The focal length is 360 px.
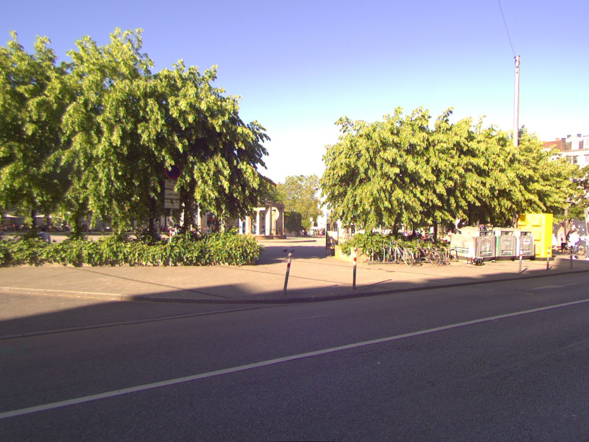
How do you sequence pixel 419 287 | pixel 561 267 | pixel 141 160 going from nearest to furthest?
pixel 419 287
pixel 141 160
pixel 561 267

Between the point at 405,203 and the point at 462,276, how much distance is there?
4.98 m

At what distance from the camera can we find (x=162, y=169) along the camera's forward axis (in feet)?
43.0

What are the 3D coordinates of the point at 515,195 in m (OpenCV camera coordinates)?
(11.17, -1.27, 17.96)

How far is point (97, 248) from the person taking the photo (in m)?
13.0

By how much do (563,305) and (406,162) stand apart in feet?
30.7

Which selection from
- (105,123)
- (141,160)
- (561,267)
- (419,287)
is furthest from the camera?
(561,267)

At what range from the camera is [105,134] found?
38.6 feet

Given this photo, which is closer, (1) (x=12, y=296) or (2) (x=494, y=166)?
(1) (x=12, y=296)

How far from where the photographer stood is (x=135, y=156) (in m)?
13.3

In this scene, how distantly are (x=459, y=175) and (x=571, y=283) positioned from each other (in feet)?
26.2

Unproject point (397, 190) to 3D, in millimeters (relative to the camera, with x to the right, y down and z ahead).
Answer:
(4260, -1222, 14932)

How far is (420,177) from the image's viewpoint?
51.6 ft

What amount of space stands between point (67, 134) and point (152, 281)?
6.24 m

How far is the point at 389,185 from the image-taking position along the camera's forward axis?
15932mm

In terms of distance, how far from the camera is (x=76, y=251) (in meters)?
12.8

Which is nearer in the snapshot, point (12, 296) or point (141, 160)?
point (12, 296)

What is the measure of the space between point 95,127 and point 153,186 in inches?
102

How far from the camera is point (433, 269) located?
1322 centimetres

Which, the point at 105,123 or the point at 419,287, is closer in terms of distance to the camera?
the point at 419,287

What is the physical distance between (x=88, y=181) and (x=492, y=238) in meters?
17.1

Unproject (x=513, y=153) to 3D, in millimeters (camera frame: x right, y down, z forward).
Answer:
(11426, -3391, 18541)

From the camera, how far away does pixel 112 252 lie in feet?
43.0
